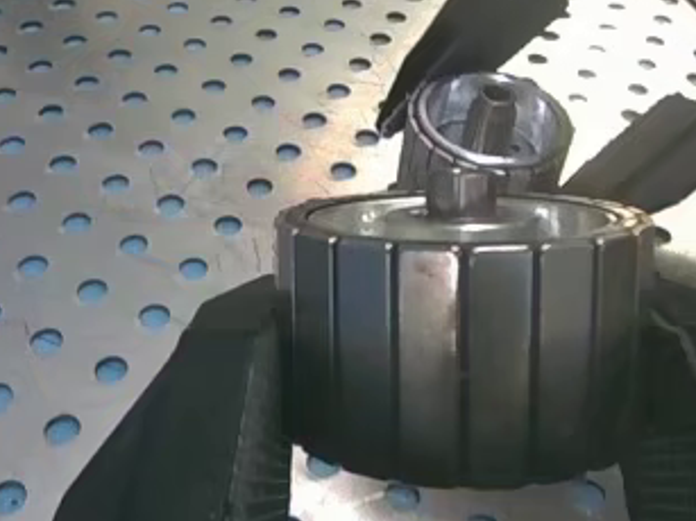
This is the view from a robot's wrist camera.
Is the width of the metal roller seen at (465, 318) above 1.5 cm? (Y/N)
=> Y
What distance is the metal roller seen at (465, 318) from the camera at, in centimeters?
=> 8.1 cm.
